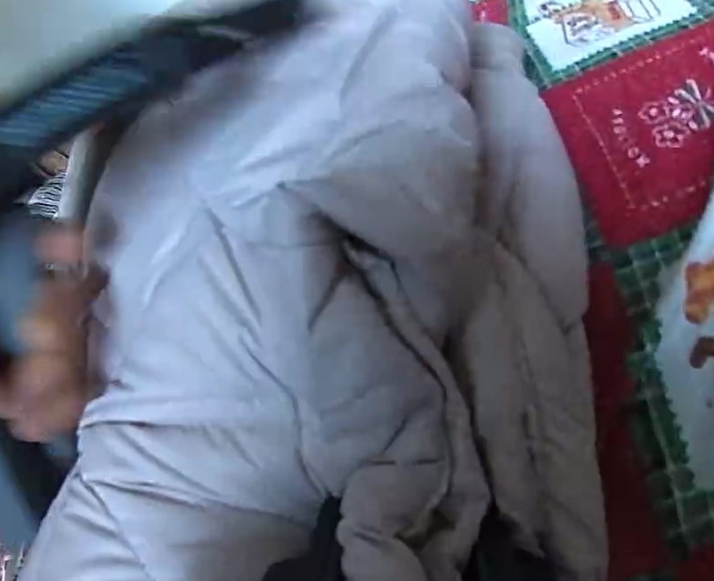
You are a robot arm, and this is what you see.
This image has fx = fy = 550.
Input: If you measured from the camera, would point <497, 72> or point <496, 426> be closer?
Output: point <496, 426>
Input: Please tell me the depth of the beige puffer jacket located at <283, 270> as seen from the camera. Report lengths in m.
Output: 0.113 m
Input: How far away does point <381, 391> sit from the point where this was shot, in m?
Output: 0.104 m
Input: distance point <631, 390> and point <496, 426>
Report lengths in m.
Output: 0.040 m
Input: Tell me the distance from the viewpoint to point <712, 273>. Report lengths in m.
Output: 0.108 m
